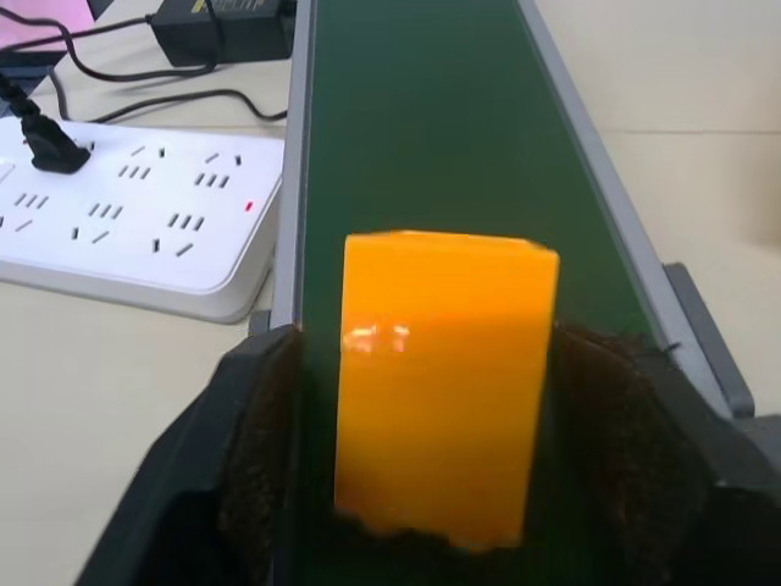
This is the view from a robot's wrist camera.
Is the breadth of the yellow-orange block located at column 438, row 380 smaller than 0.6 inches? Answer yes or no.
No
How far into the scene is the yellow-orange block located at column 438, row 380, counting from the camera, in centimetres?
Looks like 8.6 centimetres.
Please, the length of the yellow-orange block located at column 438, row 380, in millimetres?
54 millimetres or so.
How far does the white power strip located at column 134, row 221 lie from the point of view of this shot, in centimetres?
The depth is 23.7 centimetres.
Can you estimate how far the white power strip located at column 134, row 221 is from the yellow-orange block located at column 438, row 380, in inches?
Straight line: 8.2 inches.
